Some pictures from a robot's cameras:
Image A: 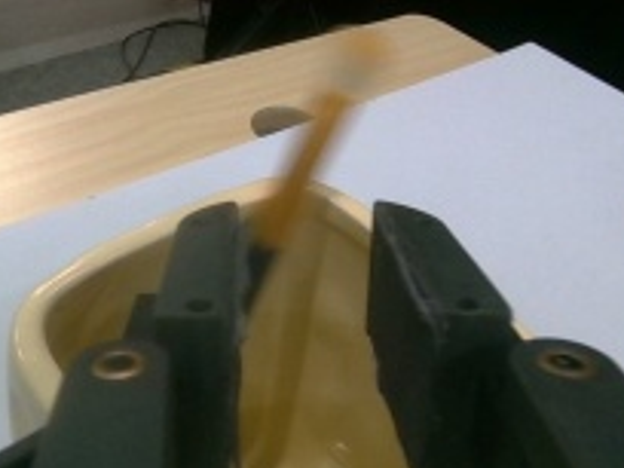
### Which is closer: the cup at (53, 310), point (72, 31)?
cup at (53, 310)

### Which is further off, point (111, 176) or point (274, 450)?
point (111, 176)

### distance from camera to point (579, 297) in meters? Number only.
0.323

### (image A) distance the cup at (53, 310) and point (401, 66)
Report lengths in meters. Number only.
0.431

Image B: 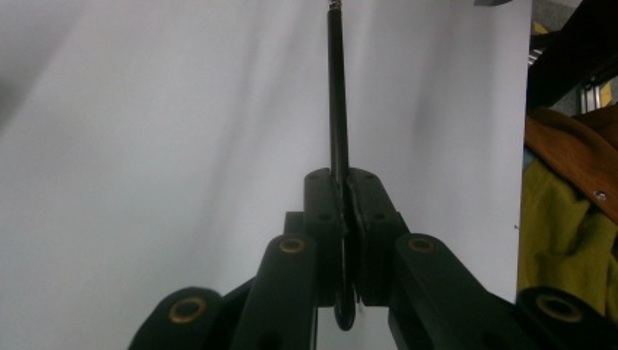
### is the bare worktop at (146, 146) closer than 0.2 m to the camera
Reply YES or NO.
YES.

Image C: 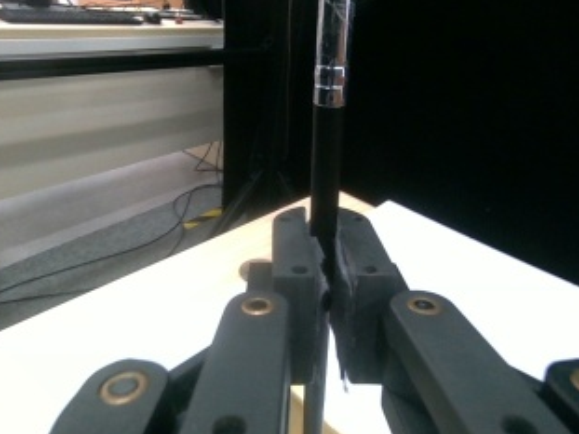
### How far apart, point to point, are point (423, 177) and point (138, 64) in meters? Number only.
0.760

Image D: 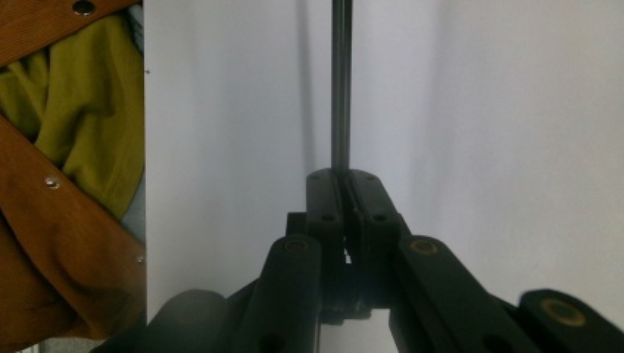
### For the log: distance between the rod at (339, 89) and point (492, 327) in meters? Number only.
0.076

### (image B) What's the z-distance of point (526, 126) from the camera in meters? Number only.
0.304

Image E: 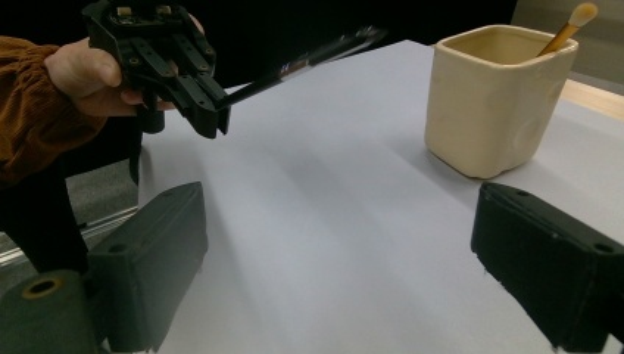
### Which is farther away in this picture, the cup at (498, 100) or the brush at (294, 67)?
cup

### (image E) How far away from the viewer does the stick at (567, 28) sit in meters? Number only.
0.219

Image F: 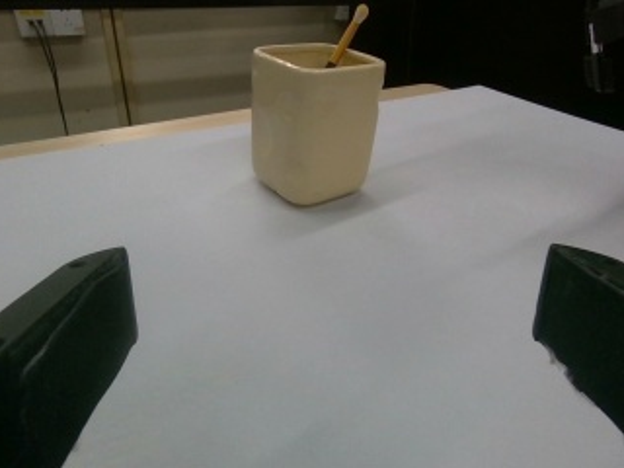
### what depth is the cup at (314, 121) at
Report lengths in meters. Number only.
0.299

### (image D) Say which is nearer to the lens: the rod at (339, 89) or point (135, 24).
rod at (339, 89)

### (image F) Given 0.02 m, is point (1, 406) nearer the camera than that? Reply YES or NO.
NO.

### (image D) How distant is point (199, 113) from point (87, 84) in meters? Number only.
0.121

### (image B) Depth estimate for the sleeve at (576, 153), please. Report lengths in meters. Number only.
0.288

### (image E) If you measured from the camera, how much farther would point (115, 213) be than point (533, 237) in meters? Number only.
1.348

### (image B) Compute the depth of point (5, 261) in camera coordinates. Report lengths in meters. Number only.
0.133

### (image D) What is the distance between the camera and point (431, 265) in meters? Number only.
0.064

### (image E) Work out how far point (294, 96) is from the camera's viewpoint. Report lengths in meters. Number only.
0.481

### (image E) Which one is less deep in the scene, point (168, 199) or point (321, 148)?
point (168, 199)

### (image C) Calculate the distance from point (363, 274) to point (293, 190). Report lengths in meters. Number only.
1.465

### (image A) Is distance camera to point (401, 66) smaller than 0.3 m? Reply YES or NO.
NO.

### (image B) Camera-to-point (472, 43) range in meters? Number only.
0.228

